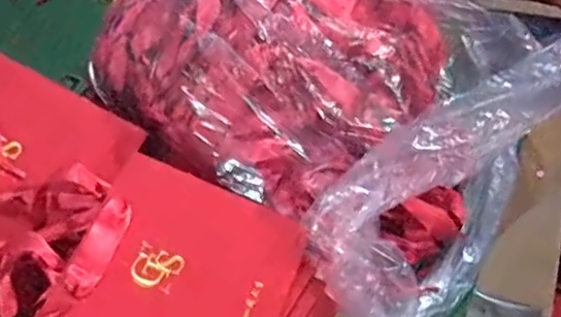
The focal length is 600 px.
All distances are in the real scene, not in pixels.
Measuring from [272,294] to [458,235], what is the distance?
0.17 meters

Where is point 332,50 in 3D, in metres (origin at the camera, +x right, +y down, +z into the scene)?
(0.043, -0.089, 0.491)

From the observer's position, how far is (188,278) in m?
0.40

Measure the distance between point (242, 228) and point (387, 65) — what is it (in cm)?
18.3

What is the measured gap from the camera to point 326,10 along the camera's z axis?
50.0 cm

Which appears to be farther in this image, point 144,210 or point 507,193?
point 507,193

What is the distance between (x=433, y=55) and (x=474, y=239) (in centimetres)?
17.2

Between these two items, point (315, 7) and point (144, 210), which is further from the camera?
point (315, 7)

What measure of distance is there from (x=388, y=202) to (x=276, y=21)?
0.18 metres

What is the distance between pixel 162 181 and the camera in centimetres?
42.5

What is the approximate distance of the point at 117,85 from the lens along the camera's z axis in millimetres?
533

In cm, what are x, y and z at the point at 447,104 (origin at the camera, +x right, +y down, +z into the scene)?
(12.4, -4.0, 43.8)

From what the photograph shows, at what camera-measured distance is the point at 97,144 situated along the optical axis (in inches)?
18.77

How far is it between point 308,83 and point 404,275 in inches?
6.60

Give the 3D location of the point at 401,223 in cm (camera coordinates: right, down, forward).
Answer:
(10.0, 5.3, 48.6)

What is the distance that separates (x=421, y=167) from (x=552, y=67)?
132mm

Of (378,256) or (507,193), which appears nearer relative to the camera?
(378,256)

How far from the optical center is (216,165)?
46.8 cm

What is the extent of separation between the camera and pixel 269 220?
418mm

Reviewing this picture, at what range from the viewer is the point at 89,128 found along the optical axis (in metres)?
0.48

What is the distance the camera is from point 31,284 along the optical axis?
0.42 meters
